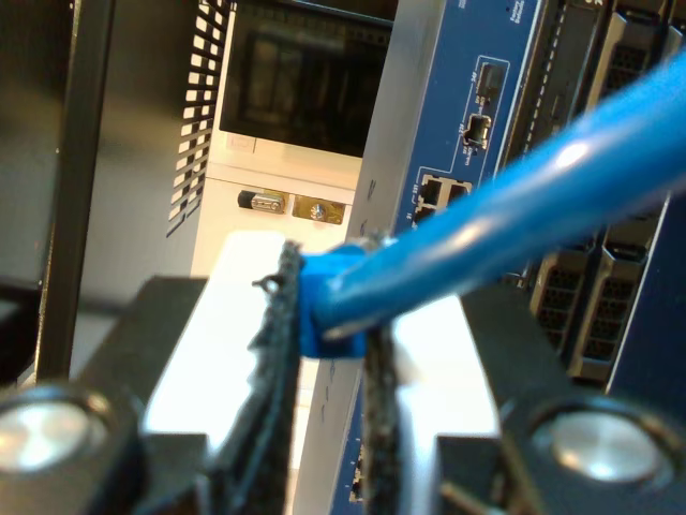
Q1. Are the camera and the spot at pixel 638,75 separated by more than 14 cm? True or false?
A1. true

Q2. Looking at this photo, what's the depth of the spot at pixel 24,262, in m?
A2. The depth is 0.802 m.

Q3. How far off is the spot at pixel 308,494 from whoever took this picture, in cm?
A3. I'd say 47.6 cm.

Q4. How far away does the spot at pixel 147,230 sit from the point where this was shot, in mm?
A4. Somewhere near 452 mm.

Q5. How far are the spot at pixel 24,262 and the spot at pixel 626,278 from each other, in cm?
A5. Roughly 71.3 cm.

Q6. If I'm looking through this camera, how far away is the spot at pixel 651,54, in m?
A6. The camera is 0.305 m from the spot at pixel 651,54.

